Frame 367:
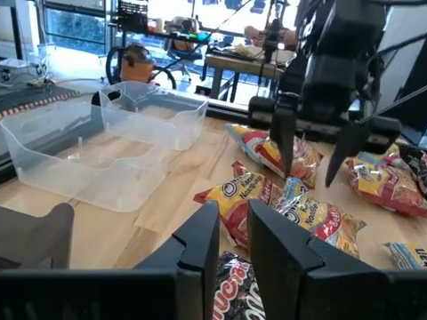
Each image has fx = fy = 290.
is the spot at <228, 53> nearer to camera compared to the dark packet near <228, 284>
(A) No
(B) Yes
(A) No

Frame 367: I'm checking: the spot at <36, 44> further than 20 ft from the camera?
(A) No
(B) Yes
(A) No

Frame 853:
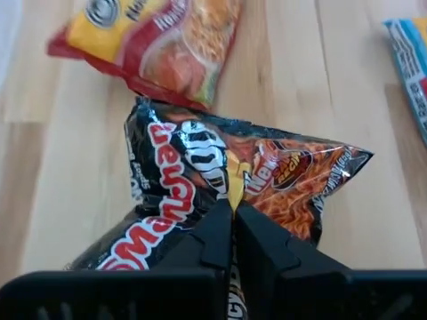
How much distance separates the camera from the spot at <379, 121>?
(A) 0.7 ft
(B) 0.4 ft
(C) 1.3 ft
(A) 0.7 ft

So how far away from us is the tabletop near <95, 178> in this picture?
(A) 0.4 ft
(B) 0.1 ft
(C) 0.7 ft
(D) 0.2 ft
(C) 0.7 ft

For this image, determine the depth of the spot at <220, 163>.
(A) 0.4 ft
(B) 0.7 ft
(A) 0.4 ft

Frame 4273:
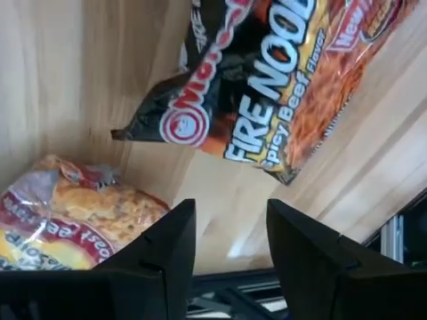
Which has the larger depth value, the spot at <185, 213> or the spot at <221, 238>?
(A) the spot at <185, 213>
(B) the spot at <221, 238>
(B) the spot at <221, 238>

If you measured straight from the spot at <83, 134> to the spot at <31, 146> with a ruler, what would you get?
0.1 ft

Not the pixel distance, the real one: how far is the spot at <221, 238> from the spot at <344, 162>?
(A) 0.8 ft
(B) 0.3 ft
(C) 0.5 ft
(C) 0.5 ft

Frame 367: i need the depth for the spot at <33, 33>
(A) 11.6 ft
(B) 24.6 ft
(A) 11.6 ft

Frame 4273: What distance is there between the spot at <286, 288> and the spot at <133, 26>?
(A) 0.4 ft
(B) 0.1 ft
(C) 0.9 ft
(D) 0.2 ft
(A) 0.4 ft

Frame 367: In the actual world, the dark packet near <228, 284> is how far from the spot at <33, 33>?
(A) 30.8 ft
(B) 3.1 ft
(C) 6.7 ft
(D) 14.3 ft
(D) 14.3 ft

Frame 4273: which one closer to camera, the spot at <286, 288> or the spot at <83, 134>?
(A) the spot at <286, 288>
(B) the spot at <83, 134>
(A) the spot at <286, 288>

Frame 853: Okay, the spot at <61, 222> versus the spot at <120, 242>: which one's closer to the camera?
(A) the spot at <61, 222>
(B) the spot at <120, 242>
(B) the spot at <120, 242>

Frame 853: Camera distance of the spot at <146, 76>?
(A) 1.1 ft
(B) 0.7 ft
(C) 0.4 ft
(B) 0.7 ft

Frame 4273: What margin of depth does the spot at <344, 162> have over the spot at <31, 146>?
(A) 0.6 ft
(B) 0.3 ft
(B) 0.3 ft

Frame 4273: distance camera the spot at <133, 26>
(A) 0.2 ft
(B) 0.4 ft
(B) 0.4 ft

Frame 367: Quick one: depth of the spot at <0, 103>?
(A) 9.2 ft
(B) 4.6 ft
(A) 9.2 ft

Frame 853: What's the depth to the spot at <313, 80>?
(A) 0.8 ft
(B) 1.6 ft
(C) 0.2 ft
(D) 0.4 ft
(A) 0.8 ft

